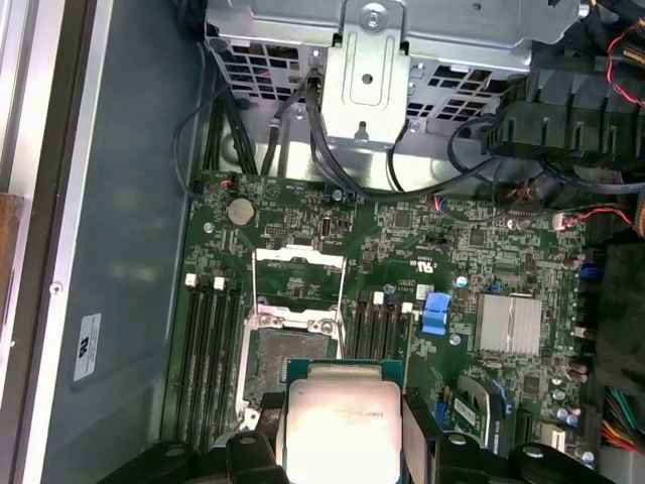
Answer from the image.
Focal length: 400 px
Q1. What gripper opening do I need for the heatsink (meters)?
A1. 0.046 m.

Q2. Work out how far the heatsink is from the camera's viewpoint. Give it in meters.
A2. 0.292 m.

